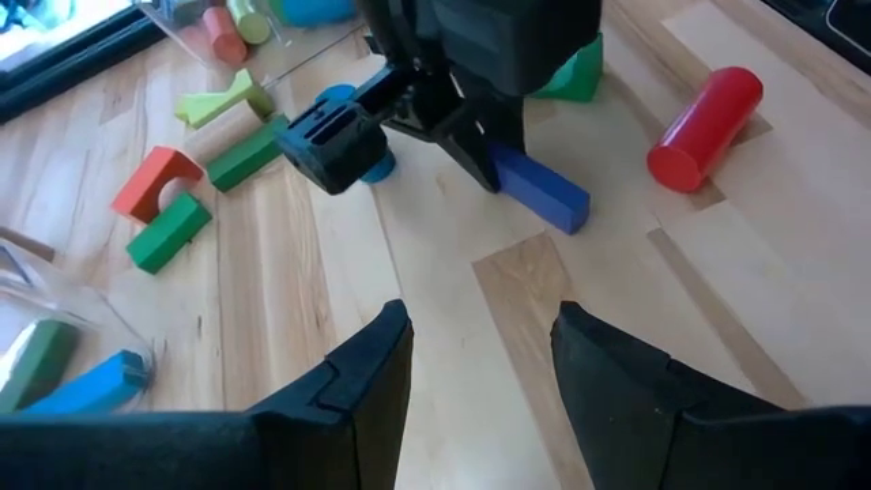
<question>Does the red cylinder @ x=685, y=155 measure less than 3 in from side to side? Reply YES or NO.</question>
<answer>YES</answer>
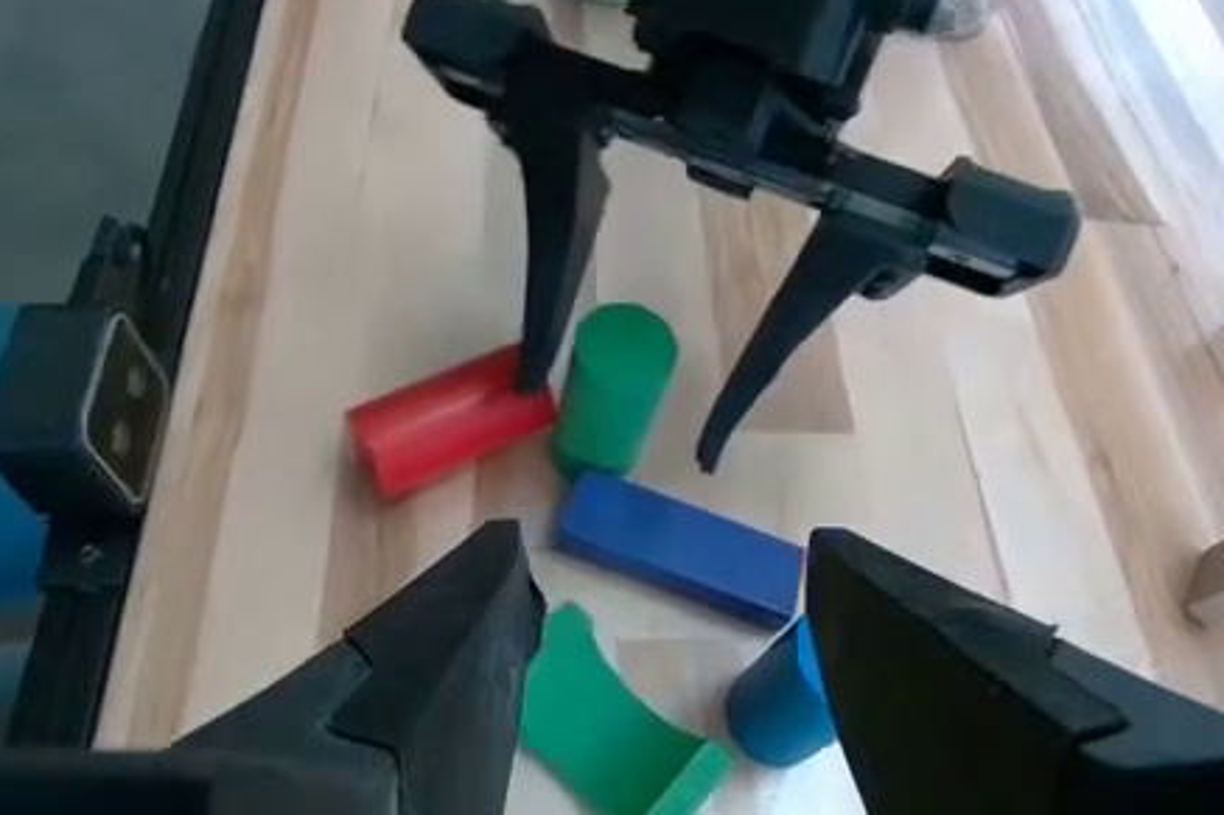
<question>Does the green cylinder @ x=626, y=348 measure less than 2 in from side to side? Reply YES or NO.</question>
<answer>YES</answer>
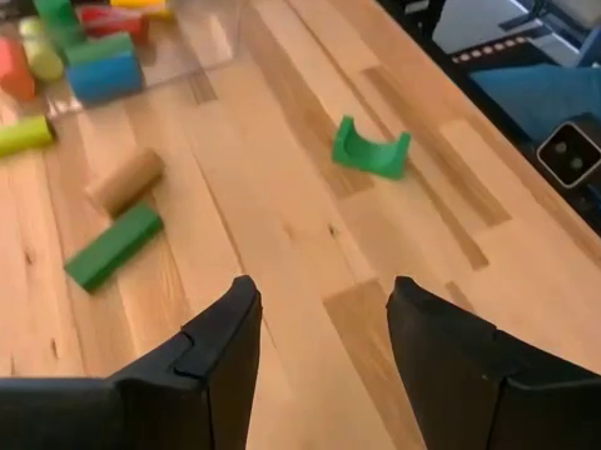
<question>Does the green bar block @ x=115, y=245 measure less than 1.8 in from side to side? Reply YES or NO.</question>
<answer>YES</answer>
